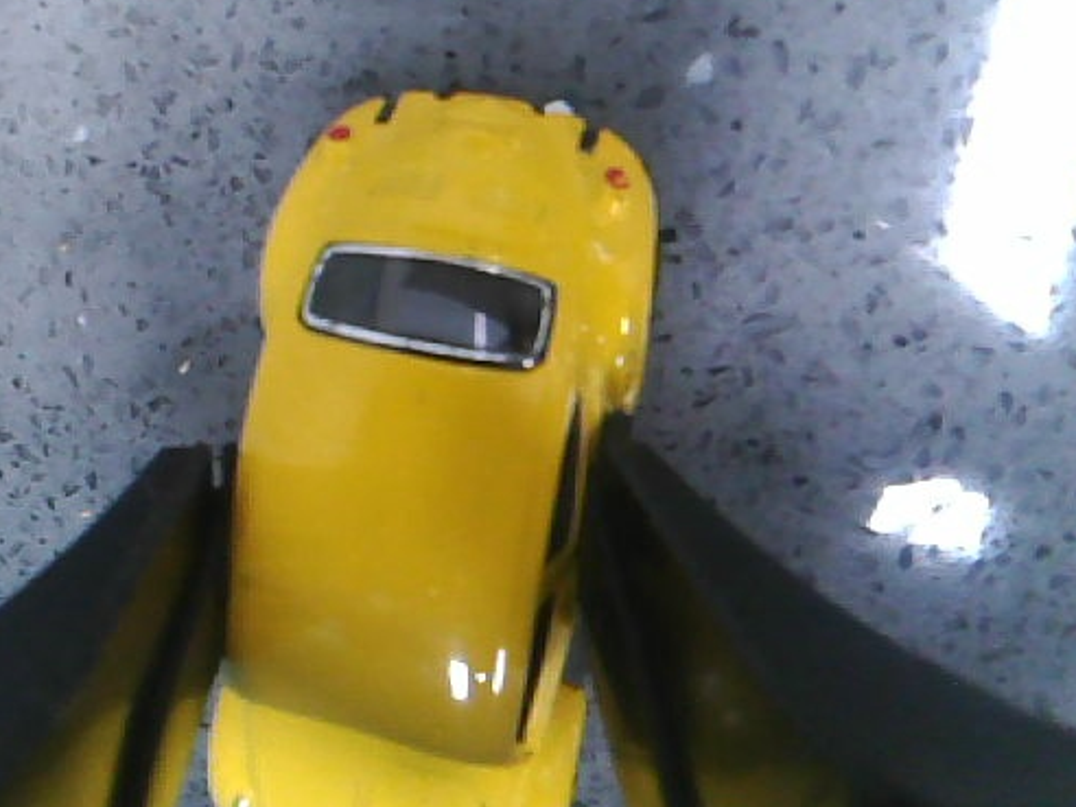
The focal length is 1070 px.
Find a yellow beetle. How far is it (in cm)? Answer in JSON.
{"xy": [458, 267], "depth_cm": 11.0}
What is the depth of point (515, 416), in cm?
10.7
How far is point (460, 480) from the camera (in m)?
0.11
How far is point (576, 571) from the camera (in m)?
0.12
